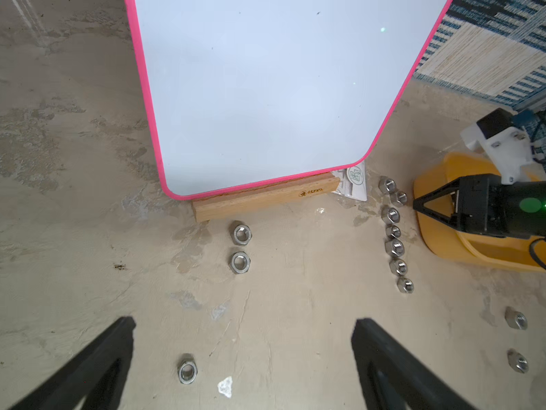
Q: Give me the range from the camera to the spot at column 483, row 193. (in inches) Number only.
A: 11.5
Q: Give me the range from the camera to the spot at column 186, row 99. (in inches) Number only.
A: 6.8
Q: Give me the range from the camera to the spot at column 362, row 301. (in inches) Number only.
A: 13.0
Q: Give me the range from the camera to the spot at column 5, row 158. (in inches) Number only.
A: 9.2
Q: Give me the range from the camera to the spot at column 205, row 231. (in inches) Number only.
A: 11.3
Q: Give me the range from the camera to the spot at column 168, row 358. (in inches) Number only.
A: 9.2
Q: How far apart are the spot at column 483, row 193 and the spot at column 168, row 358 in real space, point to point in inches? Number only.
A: 15.5
